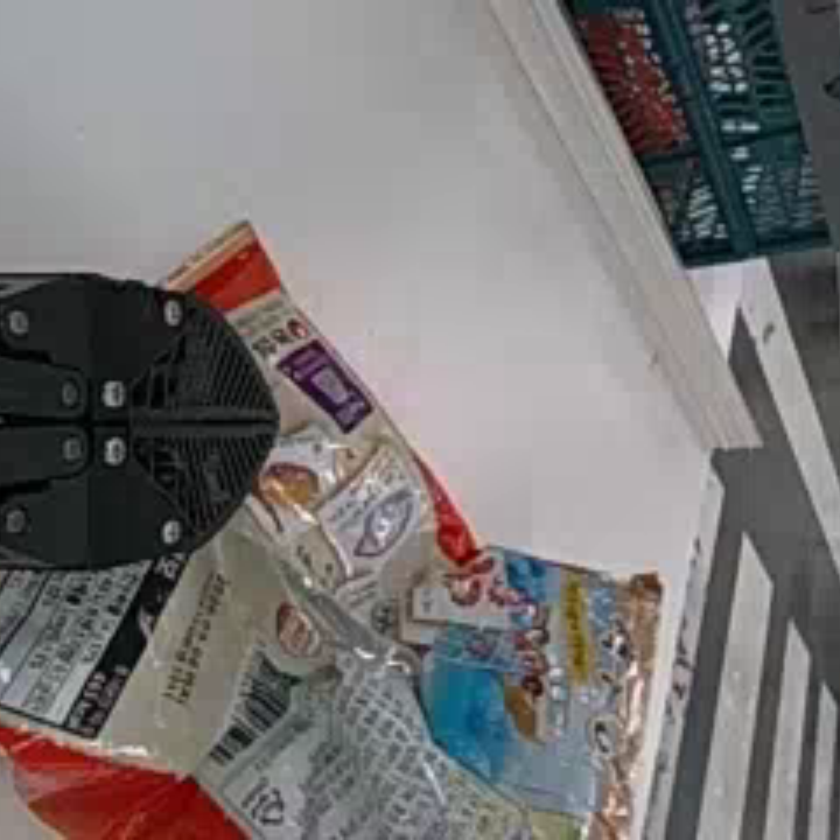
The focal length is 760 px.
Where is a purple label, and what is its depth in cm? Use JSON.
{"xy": [327, 383], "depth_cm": 28.0}
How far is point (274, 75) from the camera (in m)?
0.269
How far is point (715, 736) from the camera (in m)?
2.902
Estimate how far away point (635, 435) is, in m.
0.518
